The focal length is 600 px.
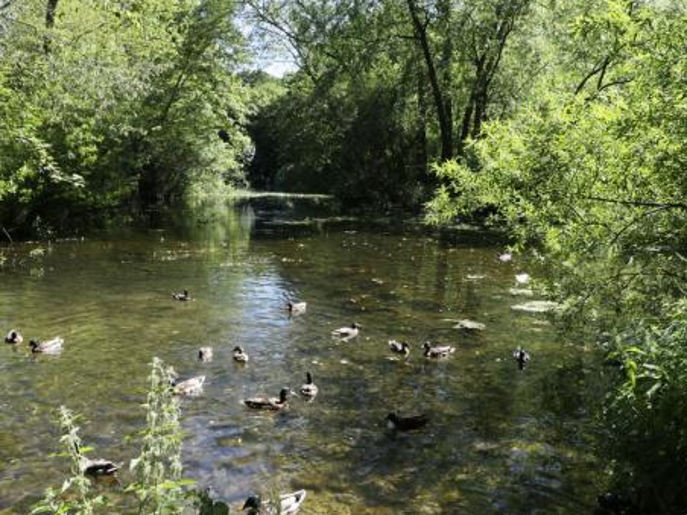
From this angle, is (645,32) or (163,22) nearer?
(645,32)

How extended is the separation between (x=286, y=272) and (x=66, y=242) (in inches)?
424

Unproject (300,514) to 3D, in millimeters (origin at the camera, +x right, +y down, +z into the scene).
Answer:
(-455, 2719, 6382)

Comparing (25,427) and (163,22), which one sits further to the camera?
(163,22)

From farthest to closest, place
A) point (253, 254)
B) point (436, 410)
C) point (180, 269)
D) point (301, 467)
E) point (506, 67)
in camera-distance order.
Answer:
1. point (506, 67)
2. point (253, 254)
3. point (180, 269)
4. point (436, 410)
5. point (301, 467)

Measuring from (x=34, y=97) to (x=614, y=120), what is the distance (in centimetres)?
1978

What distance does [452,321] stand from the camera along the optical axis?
46.1ft

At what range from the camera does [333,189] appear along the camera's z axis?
52.8m

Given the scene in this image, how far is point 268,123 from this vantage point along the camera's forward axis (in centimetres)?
7179

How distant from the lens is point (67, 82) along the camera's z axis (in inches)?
916

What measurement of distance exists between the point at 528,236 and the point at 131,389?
23.7 feet

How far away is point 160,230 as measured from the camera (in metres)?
30.9

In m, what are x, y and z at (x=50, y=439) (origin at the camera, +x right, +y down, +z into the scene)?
(-3.81, 2.37, 7.94)

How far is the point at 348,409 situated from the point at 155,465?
6.06 metres

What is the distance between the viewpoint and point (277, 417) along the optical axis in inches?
351

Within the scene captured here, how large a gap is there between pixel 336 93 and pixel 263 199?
21251mm

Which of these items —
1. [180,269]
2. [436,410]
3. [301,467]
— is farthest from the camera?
[180,269]

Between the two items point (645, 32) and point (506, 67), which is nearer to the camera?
point (645, 32)

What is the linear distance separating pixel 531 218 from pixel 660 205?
2.41 meters

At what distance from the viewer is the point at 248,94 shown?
1647 inches

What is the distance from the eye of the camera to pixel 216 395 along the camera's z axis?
9692 millimetres

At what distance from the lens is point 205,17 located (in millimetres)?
36931

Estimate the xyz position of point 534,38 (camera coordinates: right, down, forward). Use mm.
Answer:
(10135, -11632, 31253)
